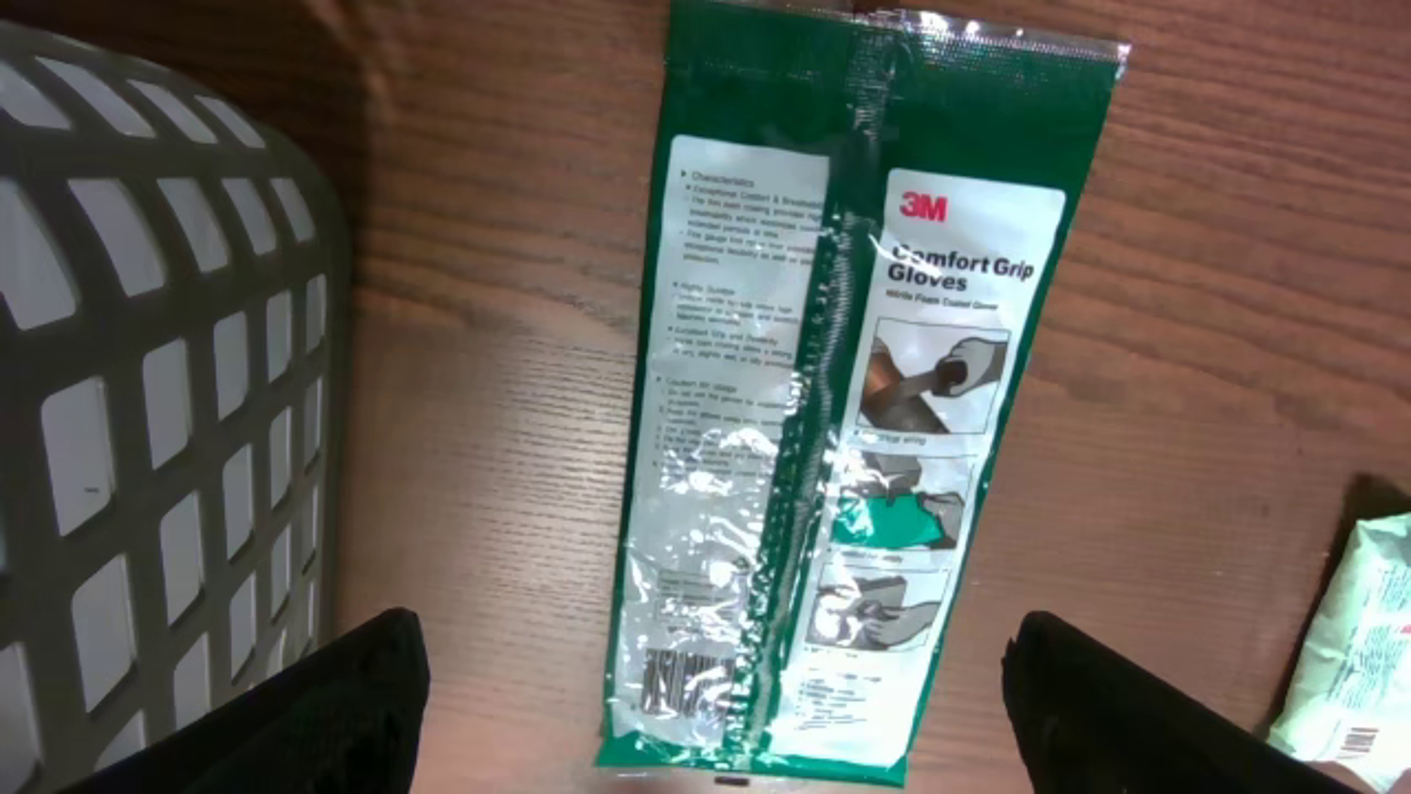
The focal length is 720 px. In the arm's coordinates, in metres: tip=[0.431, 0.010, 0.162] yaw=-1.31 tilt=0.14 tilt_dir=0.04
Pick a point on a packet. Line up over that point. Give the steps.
Packet: at (878, 135)
Where the gripper would land: (691, 349)
Offset right in the picture ≈ 0.059 m
Offset up in the picture ≈ 0.070 m
Picture right, in the arm's axes = (cos(yaw), sin(yaw)) = (cos(-1.31), sin(-1.31)) = (0.258, -0.966)
Picture up, in the arm's axes = (-sin(yaw), cos(yaw)) = (0.966, 0.258)
Move = offset right · picture right + offset up · picture up = 0.059 · (0.258, -0.966) + 0.070 · (0.966, 0.258) = (0.083, -0.039) m
New position = tip + move = (0.431, 0.010) + (0.083, -0.039) = (0.514, -0.029) m
Distance to move = √(0.083² + (-0.039)²) = 0.092 m
Already lined up (within 0.02 m)? 0.092 ≥ 0.02, so no
